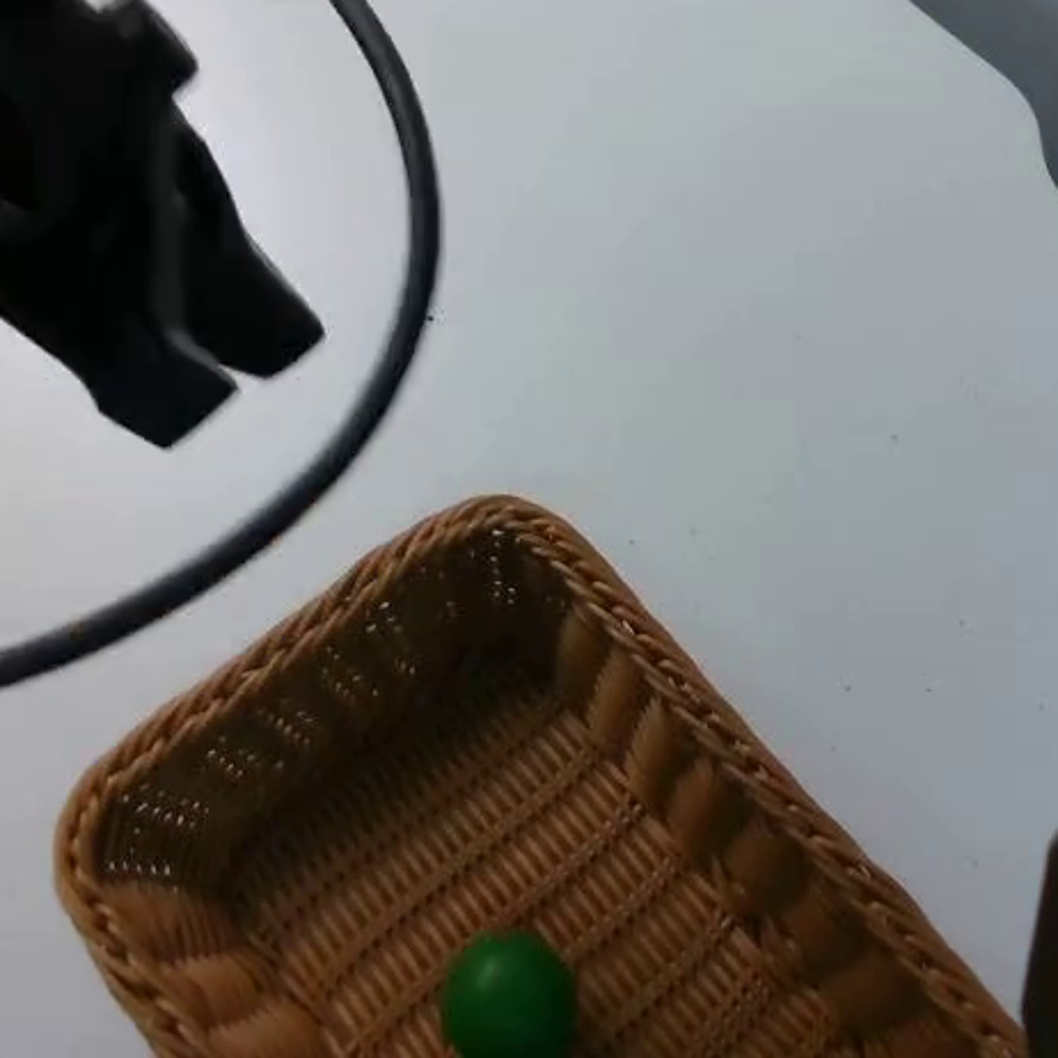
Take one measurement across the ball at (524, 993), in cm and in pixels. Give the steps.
Physical span ≈ 4.2 cm
Edge pixels: (440, 993), (575, 993)
Span in pixels = 575 − 440 = 135 px
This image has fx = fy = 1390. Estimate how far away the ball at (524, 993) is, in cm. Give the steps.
Depth = focal length × physical span ÷ span in pixels = 1390 × 4.2 ÷ 135 = 43.2 cm
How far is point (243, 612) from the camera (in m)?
0.521
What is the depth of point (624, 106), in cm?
61.0
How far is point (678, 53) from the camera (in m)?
0.621
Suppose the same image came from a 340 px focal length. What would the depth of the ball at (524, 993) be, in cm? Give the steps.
Depth = focal length × physical span ÷ span in pixels = 340 × 4.2 ÷ 135 = 10.6 cm
